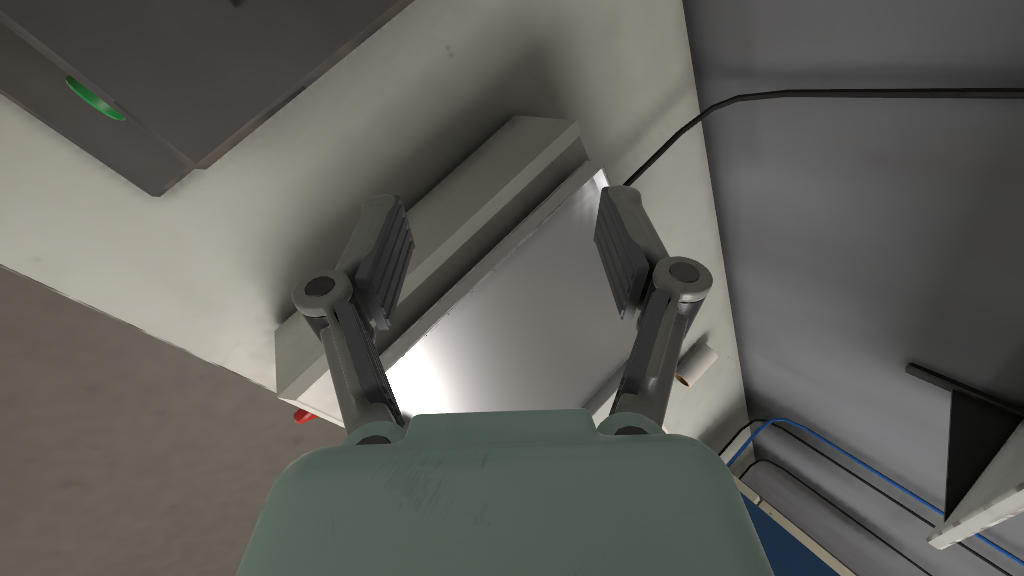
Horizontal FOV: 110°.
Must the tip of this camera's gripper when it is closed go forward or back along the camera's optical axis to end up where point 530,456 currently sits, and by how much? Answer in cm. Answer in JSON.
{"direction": "back", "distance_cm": 8.1}

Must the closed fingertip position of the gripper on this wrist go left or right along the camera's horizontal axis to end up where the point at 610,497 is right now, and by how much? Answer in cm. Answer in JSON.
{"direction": "right", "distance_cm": 1.7}

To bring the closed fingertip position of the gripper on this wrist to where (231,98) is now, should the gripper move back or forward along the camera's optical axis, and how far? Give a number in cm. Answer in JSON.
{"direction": "forward", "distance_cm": 3.1}

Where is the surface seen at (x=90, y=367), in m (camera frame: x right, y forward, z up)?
(-1.145, 0.986, -0.216)

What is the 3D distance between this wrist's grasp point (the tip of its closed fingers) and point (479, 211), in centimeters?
16.4

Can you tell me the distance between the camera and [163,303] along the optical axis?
0.298 m

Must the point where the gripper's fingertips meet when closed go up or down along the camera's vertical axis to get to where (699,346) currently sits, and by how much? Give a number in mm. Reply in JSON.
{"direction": "down", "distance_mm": 156}

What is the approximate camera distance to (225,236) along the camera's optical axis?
301mm

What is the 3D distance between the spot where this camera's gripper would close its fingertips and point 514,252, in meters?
0.160

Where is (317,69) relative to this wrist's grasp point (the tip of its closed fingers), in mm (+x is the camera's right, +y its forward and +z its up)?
(-92, 44, 86)

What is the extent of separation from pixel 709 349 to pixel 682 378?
3.58 inches

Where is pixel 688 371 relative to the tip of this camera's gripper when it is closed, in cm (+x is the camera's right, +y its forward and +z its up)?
(39.7, 67.6, -20.8)

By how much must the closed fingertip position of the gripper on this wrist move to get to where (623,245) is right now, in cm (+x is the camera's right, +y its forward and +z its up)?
(3.7, -2.4, -0.8)

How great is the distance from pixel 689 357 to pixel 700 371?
37mm

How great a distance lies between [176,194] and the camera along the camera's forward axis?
0.275 meters

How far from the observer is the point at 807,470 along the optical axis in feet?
4.280

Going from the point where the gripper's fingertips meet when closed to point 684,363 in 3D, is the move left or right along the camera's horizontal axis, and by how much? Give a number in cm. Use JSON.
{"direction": "right", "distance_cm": 39.6}

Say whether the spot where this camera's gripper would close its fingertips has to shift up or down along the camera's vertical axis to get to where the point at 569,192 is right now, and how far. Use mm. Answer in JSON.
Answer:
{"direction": "up", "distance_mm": 53}

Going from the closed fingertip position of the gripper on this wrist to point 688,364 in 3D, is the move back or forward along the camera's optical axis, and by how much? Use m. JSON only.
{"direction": "forward", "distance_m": 0.684}

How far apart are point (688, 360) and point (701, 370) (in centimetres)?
3.3
